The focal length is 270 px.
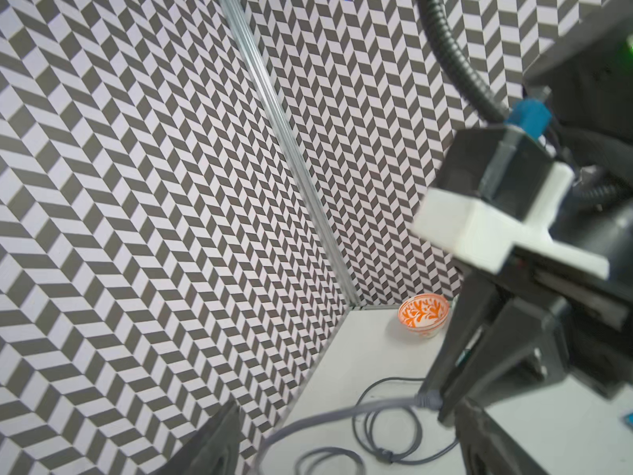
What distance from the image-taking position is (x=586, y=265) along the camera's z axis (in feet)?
0.356

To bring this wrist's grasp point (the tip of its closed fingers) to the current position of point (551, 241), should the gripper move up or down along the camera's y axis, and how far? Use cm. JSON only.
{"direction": "up", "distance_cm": 5.6}

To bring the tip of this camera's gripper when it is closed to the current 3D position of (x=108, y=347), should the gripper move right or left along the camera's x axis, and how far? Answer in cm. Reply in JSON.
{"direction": "left", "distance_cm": 28.7}

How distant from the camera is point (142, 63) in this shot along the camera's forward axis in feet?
1.539

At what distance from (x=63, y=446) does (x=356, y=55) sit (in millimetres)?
724

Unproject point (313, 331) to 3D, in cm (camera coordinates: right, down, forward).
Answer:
(-0.4, 23.6, 68.9)

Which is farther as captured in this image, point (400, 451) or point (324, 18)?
point (324, 18)

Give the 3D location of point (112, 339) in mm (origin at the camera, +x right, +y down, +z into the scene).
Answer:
(-277, 133, 379)

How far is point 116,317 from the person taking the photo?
1.271ft

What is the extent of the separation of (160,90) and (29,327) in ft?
1.210

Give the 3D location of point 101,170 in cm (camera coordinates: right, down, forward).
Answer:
(-29.6, -8.4, 40.2)

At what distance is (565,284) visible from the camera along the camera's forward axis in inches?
4.71

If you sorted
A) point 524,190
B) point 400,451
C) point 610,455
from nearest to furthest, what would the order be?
point 524,190, point 610,455, point 400,451

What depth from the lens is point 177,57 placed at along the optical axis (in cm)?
51.6

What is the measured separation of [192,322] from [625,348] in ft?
1.664

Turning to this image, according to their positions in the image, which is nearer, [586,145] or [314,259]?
[586,145]

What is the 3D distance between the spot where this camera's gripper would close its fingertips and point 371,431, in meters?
0.446

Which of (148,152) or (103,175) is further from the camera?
(148,152)

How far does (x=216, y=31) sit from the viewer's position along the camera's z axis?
588 millimetres

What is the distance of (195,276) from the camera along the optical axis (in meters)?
0.479

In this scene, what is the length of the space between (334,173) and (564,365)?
0.614 m

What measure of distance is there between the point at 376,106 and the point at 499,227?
1.799 feet

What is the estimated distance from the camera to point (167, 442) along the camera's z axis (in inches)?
15.91

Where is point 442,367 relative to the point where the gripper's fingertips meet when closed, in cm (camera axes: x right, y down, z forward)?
(7.0, 1.8, 6.2)

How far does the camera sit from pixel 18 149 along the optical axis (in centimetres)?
34.6

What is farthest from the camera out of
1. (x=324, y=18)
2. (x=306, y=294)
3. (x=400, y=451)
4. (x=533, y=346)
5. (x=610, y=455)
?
(x=306, y=294)

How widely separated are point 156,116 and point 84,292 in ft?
0.905
